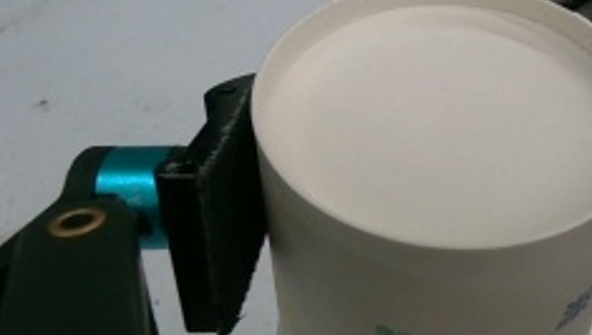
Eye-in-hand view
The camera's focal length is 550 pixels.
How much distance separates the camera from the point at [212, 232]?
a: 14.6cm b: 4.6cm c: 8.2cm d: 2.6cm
c
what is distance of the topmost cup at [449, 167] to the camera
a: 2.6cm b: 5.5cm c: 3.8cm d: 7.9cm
d
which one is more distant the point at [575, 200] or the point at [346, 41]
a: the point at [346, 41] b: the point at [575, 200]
a
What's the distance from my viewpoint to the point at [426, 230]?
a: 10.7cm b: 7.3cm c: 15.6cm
b
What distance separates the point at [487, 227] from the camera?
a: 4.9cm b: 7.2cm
b
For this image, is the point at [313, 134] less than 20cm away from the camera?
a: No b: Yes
b
